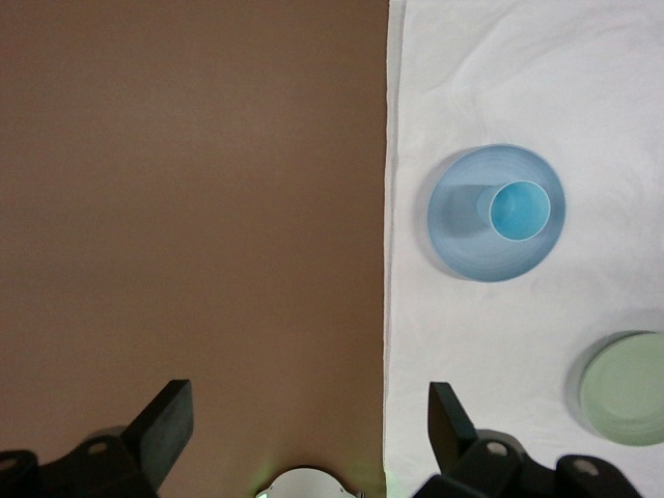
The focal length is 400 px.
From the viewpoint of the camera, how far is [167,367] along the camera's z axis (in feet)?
2.168

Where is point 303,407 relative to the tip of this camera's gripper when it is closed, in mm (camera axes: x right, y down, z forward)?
(-43, 194, 504)

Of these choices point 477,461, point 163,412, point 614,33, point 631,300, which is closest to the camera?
point 477,461

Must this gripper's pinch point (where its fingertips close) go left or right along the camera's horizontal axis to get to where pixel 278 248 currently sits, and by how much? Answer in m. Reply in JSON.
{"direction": "left", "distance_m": 0.075}

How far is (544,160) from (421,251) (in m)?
0.213

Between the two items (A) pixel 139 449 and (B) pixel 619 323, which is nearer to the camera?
(A) pixel 139 449

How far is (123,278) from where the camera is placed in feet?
2.064

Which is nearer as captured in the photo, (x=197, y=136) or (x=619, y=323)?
(x=197, y=136)

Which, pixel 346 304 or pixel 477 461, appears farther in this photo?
pixel 346 304

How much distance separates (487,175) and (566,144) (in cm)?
11.8

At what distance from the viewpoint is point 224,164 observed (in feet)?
1.922

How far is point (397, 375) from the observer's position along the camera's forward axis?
25.49 inches

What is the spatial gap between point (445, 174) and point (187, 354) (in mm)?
492

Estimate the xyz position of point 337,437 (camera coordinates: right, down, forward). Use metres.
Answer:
(0.004, 0.312, 0.679)

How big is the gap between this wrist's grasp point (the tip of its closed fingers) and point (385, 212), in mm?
454

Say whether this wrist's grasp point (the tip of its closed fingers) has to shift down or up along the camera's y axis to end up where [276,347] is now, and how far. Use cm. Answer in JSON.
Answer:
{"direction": "down", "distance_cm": 8.8}

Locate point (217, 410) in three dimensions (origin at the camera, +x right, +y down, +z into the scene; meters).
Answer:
(-0.199, 0.265, 0.675)

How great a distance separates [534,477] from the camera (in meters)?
0.100

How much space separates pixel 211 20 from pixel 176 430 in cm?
56.7

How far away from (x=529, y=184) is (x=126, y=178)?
1.850ft

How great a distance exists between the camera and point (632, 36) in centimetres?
52.8

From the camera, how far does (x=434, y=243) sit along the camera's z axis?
1.939 feet

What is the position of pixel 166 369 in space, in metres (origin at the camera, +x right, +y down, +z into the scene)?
(-0.279, 0.193, 0.662)

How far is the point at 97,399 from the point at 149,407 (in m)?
0.682

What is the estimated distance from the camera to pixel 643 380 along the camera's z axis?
2.077 ft

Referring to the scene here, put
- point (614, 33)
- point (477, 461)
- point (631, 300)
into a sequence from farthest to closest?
point (631, 300)
point (614, 33)
point (477, 461)

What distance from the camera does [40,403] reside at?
0.684 metres
